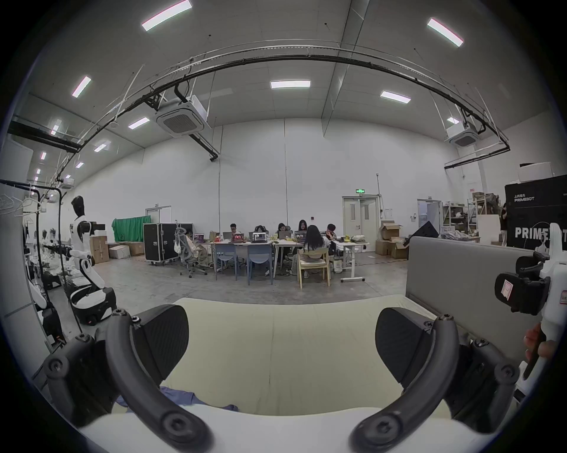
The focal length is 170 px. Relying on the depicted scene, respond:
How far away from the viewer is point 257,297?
2532 mm

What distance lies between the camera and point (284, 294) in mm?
2659

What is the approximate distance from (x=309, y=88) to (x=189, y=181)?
18.950 feet

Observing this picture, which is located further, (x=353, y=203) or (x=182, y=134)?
(x=353, y=203)

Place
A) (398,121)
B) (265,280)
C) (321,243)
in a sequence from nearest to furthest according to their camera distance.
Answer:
1. (321,243)
2. (265,280)
3. (398,121)

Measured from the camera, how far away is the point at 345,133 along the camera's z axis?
5.90 metres

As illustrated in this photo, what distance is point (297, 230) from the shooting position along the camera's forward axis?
599.4 cm

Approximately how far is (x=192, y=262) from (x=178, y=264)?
164.4 cm

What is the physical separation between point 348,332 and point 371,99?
693.8 centimetres

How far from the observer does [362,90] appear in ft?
13.06

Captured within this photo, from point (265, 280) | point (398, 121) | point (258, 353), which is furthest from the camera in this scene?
point (398, 121)

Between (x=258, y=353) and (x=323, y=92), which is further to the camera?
(x=323, y=92)

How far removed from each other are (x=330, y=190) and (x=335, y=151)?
1627 millimetres

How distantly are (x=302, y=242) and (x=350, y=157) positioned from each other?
4.51 meters

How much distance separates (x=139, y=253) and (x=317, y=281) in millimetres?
7249

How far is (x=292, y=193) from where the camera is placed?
5999 mm

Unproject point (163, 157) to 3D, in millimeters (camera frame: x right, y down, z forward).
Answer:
(-5678, -3328, 6162)

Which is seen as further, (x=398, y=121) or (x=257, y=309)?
(x=398, y=121)

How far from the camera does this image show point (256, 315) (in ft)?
3.63

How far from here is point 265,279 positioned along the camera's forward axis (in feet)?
11.27

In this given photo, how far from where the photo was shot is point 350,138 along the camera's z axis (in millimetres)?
5892

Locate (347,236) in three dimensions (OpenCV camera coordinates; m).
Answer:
(1.311, 0.192, 3.298)

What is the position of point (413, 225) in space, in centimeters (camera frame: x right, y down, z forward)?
(558.7, -8.2, 582.2)
